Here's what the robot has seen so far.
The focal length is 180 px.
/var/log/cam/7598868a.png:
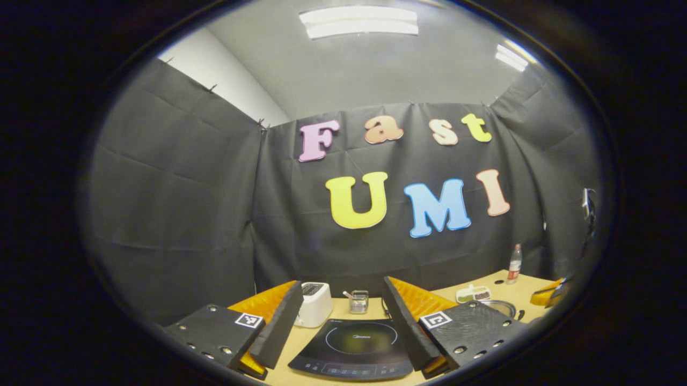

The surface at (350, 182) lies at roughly 1003 millimetres from the camera.
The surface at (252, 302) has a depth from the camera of 91 millimetres.
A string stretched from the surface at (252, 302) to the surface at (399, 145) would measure 1115 millimetres.
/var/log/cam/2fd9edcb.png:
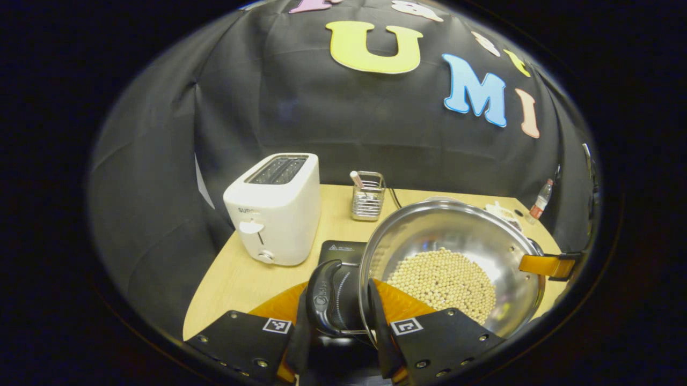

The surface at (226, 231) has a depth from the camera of 636 millimetres.
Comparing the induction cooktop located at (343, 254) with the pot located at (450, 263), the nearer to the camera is the pot.
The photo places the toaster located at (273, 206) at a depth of 219 millimetres.
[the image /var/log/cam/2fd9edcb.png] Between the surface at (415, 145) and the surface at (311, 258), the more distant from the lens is the surface at (415, 145).
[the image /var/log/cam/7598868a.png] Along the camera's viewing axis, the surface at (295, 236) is 974 millimetres out.
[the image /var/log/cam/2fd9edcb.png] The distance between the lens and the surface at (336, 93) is 465 millimetres.
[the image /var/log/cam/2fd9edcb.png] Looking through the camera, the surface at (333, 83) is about 443 millimetres away.
